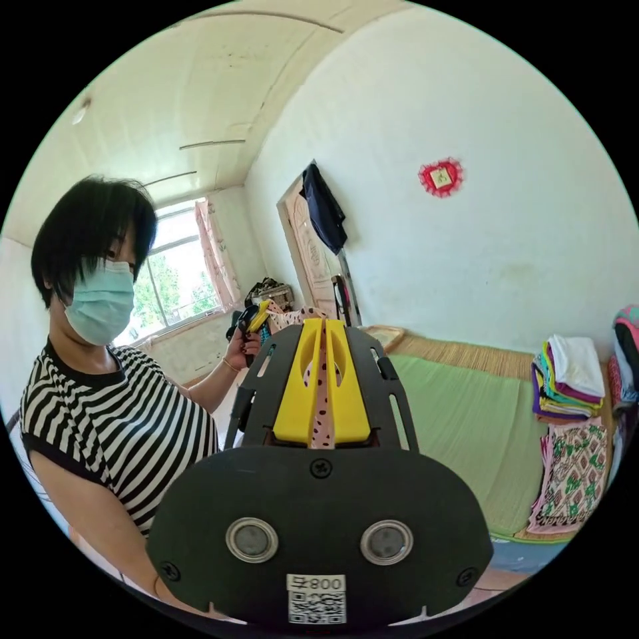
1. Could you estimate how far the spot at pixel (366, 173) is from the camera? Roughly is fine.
It's roughly 154 cm from the lens.
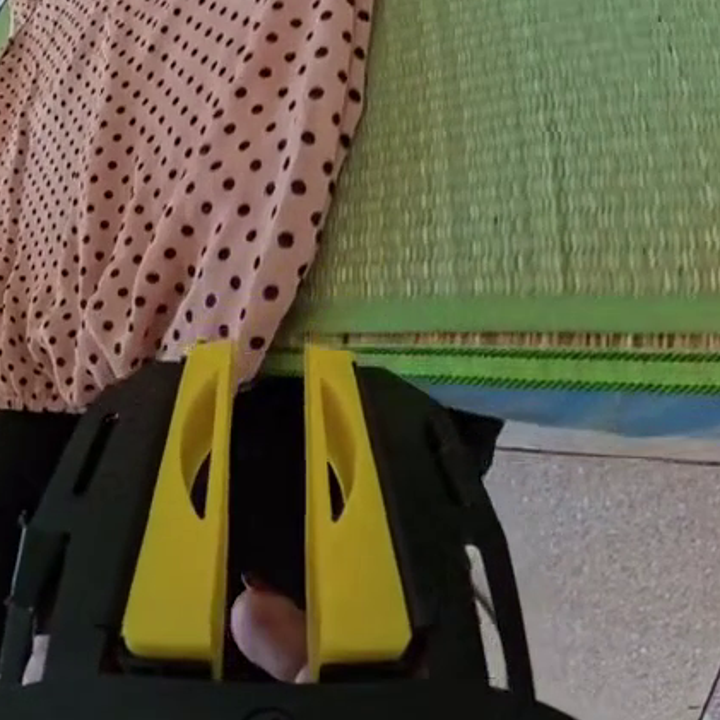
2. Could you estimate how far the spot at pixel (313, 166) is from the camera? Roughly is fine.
It's roughly 24 cm from the lens.
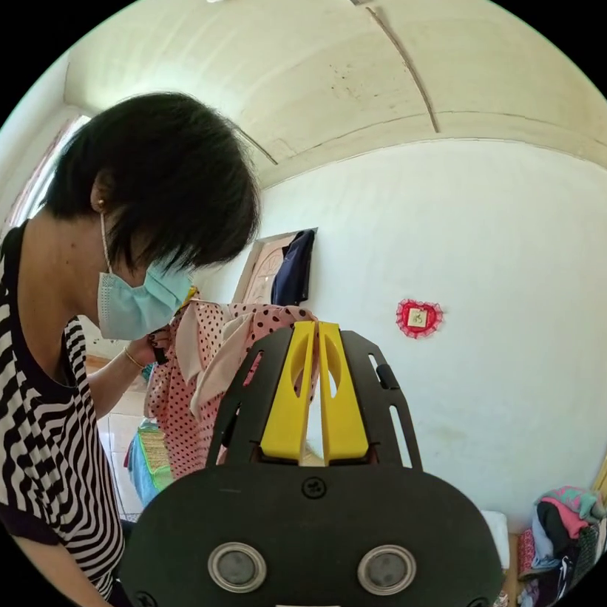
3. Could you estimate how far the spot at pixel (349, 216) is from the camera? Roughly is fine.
It's roughly 231 cm from the lens.
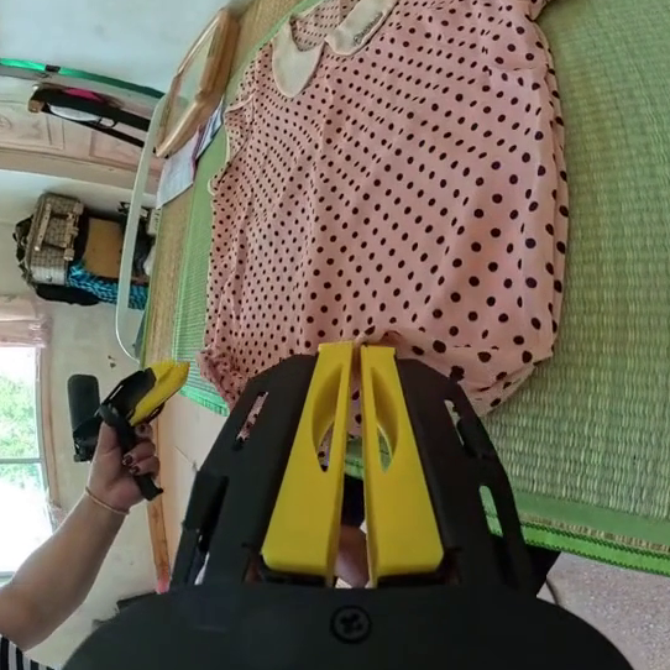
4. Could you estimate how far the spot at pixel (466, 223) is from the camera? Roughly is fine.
It's roughly 25 cm from the lens.
